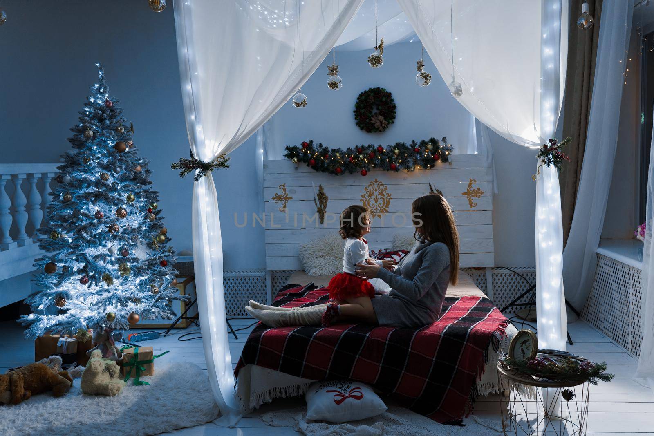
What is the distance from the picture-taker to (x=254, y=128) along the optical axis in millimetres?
2922

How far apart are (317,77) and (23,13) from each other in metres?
3.03

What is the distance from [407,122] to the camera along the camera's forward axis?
16.4 feet

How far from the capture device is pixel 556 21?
9.18ft

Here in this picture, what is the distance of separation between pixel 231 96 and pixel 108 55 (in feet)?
9.63

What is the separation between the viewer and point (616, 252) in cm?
406

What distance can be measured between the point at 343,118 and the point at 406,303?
2.44 m

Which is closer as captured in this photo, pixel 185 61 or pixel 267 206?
pixel 185 61

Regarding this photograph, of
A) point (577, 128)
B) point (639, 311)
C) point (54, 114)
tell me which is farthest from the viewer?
point (54, 114)

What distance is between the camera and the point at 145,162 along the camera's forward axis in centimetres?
407

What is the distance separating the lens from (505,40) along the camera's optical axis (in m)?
2.95

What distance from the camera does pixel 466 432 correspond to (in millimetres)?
2676

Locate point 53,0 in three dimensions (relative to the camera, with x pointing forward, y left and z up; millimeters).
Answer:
(5145, 2735, 2177)

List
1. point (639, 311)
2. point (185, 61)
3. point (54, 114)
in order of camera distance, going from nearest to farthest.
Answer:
point (185, 61), point (639, 311), point (54, 114)

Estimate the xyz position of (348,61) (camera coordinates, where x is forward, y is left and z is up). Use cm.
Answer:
(498, -21, 152)

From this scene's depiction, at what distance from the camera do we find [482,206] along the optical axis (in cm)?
477

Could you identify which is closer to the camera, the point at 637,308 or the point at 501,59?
the point at 501,59

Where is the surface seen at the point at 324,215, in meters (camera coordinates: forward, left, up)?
(4.87, 0.03, 0.02)

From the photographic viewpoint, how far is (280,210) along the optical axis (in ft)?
16.1

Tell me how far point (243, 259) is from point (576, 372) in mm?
3527

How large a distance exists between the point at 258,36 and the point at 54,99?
3374 millimetres

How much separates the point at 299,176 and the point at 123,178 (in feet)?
5.33

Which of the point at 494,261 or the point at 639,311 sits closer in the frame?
the point at 639,311
